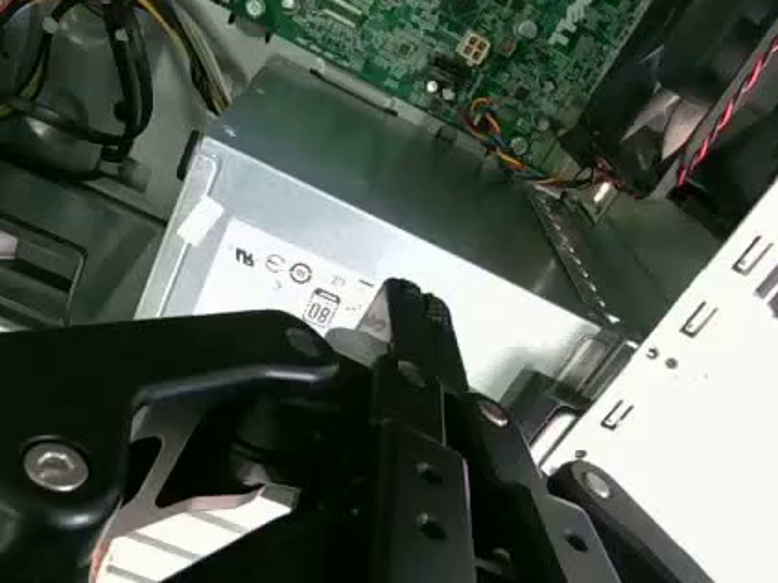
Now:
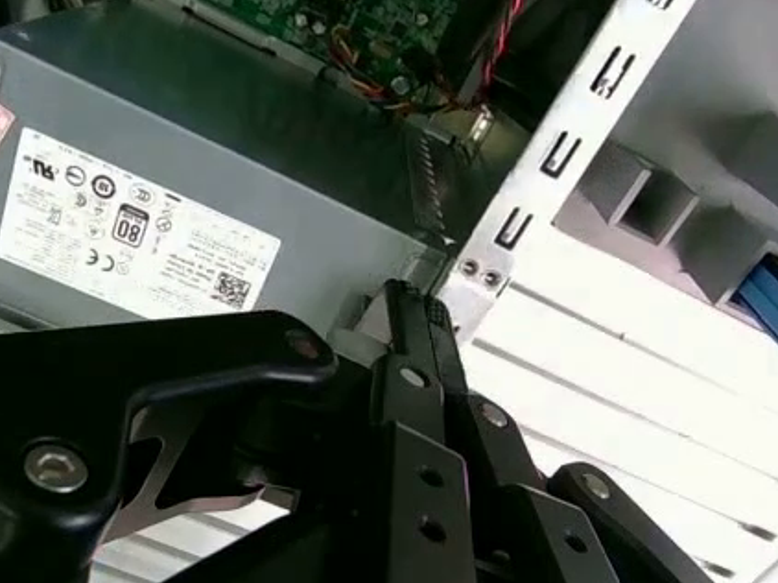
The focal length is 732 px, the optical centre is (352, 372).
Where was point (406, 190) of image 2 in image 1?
[560, 264]
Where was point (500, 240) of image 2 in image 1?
[684, 330]
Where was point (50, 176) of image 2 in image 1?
[250, 263]
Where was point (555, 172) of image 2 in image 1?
[745, 271]
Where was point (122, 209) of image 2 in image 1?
[316, 293]
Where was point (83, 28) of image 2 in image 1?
[267, 116]
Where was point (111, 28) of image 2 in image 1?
[277, 108]
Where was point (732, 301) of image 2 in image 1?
out of view
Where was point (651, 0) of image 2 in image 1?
out of view
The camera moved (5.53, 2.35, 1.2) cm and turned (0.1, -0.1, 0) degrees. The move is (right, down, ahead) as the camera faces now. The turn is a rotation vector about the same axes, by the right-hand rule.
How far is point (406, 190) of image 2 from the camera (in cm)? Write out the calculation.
In image 1: (560, 264)
Lens distortion: small
With the camera's turn undone = (560, 264) rotated by (-0.1, 0.1, 0) degrees = (561, 265)
Disparity in x = 561 - 406 = 155 px
Pixels from centre = 561 - 352 = 209 px
Depth = (focal length * move right - pixels from centre * move ahead) / disparity = (732 * 5.53 - 209 * 1.2) / 155 = (4047.96 - 250.8) / 155 = 3797.16 / 155 = 24.5 cm
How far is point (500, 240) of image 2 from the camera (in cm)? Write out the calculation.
In image 1: (684, 330)
Lens distortion: small
With the camera's turn undone = (684, 330) rotated by (-0.1, 0.1, 0) degrees = (686, 331)
Disparity in x = 686 - 500 = 186 px
Pixels from centre = 686 - 352 = 334 px
Depth = (focal length * move right - pixels from centre * move ahead) / disparity = (732 * 5.53 - 334 * 1.2) / 186 = (4047.96 - 400.8) / 186 = 3647.16 / 186 = 19.6 cm
